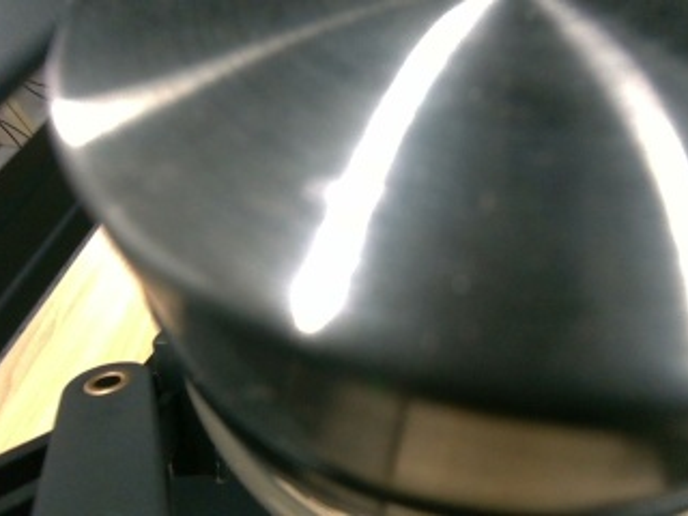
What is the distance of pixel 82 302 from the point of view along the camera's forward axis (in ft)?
1.437

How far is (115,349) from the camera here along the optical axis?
406 mm

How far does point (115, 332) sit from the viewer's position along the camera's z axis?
0.417m

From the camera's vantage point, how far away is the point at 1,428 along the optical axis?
1.235 feet

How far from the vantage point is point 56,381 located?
15.55 inches

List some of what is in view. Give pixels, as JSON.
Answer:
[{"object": "steel lid", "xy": [463, 216]}]
